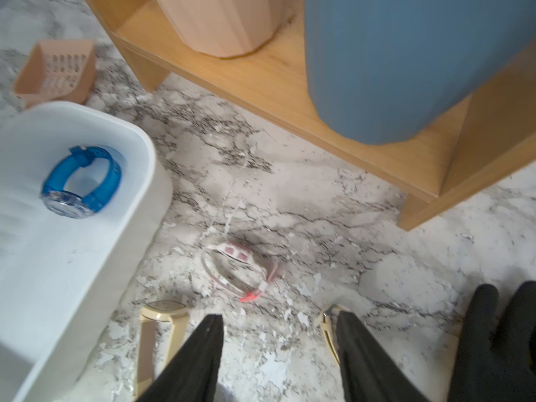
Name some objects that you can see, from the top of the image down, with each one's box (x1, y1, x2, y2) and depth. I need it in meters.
- beige pot: [158, 0, 284, 58]; 0.179 m
- wooden shelf: [113, 0, 469, 202]; 0.207 m
- pink plastic basket: [12, 40, 96, 109]; 0.321 m
- blue wristwatch: [40, 146, 121, 219]; 0.214 m

